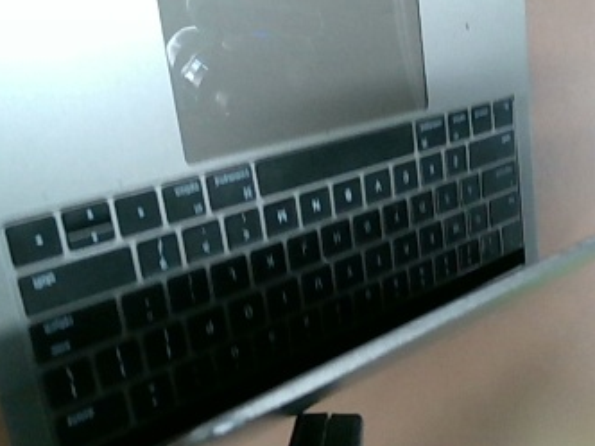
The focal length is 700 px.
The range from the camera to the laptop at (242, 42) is 28.7 centimetres.
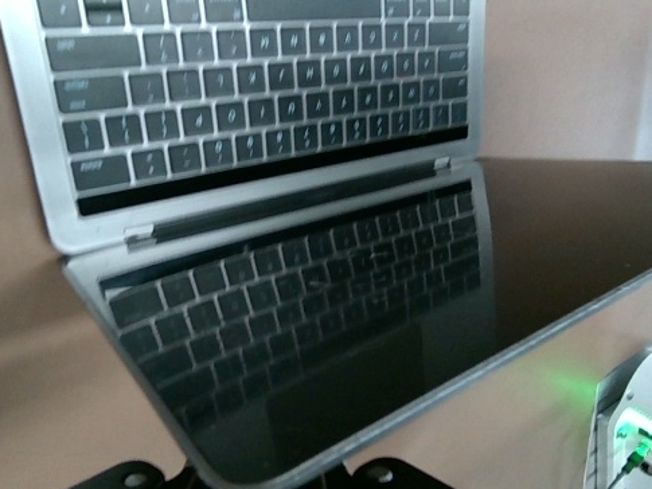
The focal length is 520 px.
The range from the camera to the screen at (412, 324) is 13.5 centimetres.
